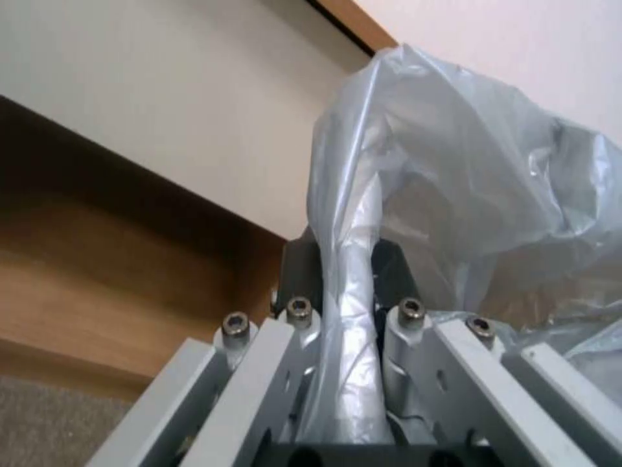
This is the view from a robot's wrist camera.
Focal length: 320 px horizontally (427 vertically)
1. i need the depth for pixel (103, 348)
It's 36.9 centimeters away.
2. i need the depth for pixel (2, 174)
It's 42.6 centimeters away.
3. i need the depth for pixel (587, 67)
It's 61.3 centimeters away.
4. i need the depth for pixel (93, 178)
It's 51.0 centimeters away.
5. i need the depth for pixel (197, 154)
It's 25.4 centimeters away.
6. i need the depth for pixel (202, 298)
It's 48.8 centimeters away.
